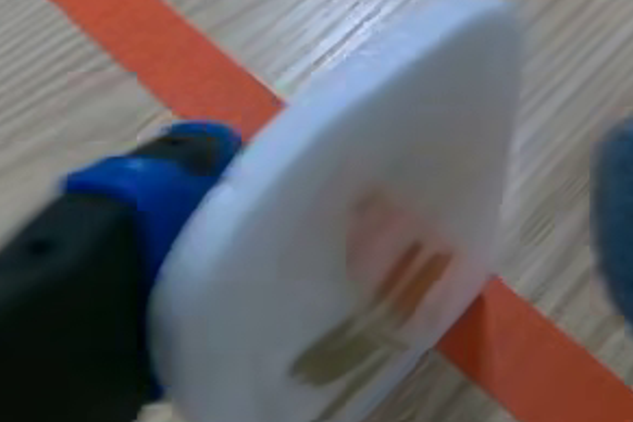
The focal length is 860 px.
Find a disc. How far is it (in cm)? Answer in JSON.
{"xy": [338, 249], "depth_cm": 10.6}
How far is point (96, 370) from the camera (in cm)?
9.7
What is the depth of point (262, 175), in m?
0.09
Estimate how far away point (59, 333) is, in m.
0.09
